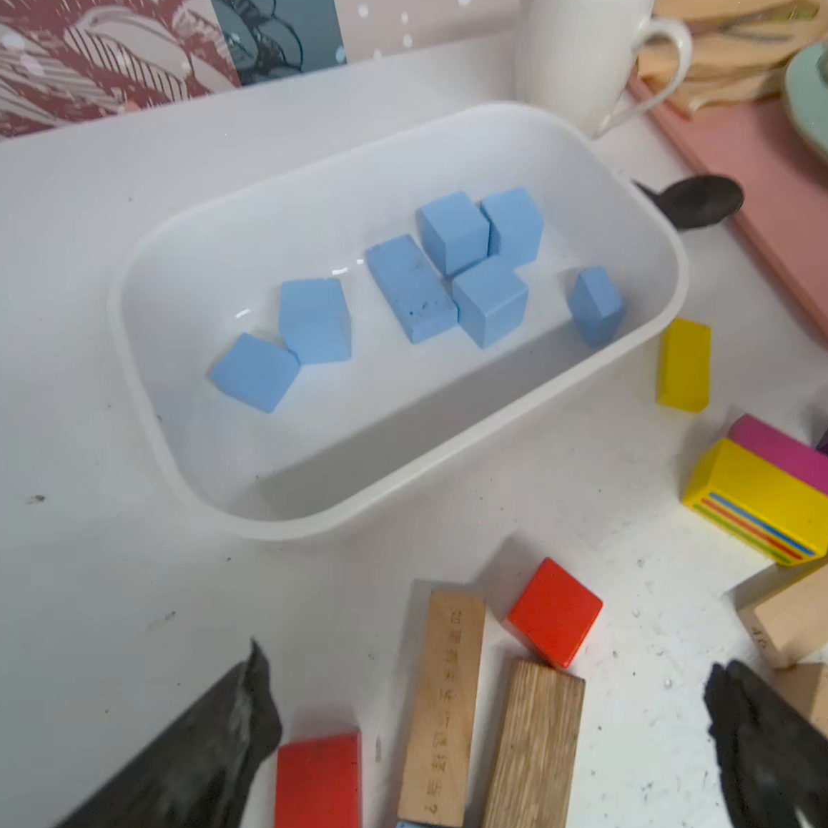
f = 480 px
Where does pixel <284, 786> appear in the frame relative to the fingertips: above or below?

Below.

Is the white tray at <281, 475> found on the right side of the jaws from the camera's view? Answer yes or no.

No.

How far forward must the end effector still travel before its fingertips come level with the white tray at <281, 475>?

Approx. 13.7 cm.

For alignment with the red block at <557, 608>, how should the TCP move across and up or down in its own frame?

2.9 cm to the right, then 6.7 cm down.

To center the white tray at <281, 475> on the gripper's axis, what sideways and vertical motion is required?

10.1 cm to the left, then 4.6 cm down.

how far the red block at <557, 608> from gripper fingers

Approx. 10.7 cm.

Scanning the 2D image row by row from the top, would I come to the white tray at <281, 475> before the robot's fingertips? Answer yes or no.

Yes.

